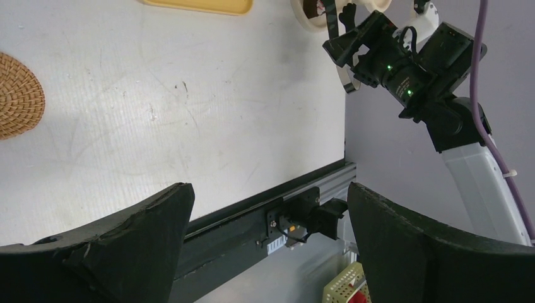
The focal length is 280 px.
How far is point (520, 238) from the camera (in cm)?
35.6
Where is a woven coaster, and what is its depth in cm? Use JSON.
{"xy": [21, 89], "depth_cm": 30.4}
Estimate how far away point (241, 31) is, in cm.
50.2
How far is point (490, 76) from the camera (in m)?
0.598
